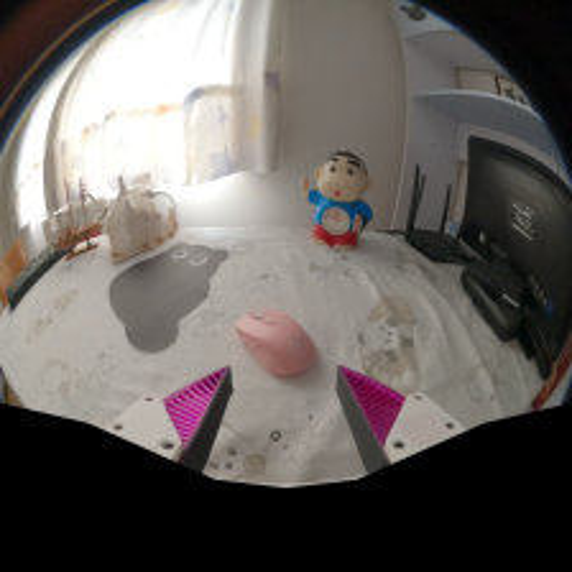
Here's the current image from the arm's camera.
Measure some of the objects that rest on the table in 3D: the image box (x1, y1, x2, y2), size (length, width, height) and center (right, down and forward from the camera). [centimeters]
pink computer mouse: [235, 309, 317, 375]; [9.7, 5.6, 3.3]; [-1.4, 6.6, 25.7] cm

